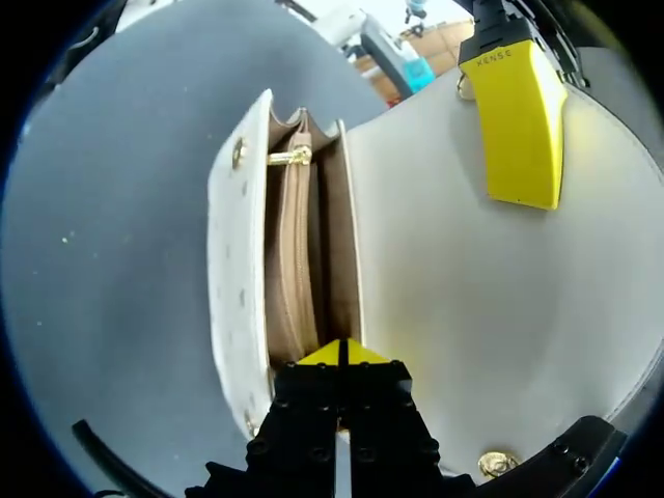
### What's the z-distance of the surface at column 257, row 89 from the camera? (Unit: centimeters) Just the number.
21.8

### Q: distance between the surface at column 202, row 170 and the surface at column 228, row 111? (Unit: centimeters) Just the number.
8.7

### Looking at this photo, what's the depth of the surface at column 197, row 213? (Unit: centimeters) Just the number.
16.7

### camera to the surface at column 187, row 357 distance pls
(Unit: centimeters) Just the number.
14.2

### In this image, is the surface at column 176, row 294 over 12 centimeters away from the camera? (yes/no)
Yes

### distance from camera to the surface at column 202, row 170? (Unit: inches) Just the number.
6.7

